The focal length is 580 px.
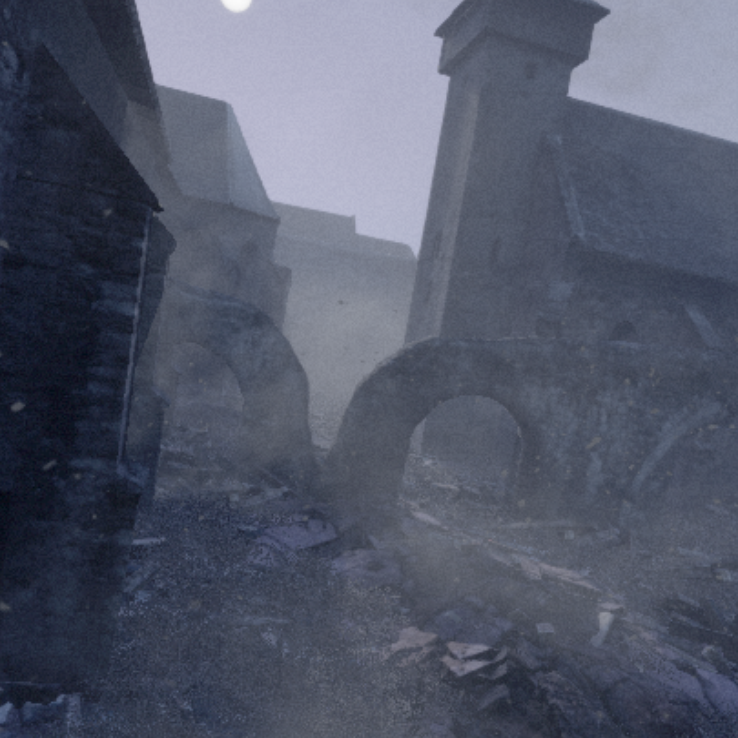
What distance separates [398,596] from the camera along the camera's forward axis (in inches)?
338

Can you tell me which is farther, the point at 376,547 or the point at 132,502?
the point at 376,547

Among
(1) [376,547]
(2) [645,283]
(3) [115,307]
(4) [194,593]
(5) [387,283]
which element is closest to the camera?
(3) [115,307]

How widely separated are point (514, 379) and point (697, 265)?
9142mm

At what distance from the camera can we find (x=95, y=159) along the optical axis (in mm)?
5249

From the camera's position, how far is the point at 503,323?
19.3 meters

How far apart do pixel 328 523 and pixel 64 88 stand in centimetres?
808

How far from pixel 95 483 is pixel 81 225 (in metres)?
2.52

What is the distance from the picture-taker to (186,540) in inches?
365

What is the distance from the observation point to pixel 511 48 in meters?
18.3

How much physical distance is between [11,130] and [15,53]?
63cm

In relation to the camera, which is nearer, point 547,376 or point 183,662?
point 183,662

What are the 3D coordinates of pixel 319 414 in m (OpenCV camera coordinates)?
(-1.91, 1.65, 22.52)

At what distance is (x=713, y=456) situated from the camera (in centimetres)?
1719

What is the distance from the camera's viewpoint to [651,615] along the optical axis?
10.3 m

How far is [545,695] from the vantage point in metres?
6.30

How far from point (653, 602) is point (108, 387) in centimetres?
963

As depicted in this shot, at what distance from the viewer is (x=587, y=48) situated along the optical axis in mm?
18756

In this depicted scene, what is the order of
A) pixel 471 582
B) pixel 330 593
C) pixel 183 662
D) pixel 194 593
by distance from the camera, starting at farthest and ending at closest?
pixel 471 582, pixel 330 593, pixel 194 593, pixel 183 662

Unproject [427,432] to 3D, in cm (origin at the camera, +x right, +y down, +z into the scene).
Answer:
(184, 196, 1901)

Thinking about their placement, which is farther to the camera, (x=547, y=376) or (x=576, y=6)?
(x=576, y=6)

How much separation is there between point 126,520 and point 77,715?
1704mm

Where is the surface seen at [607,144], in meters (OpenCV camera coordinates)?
(8.27, -7.85, 19.97)
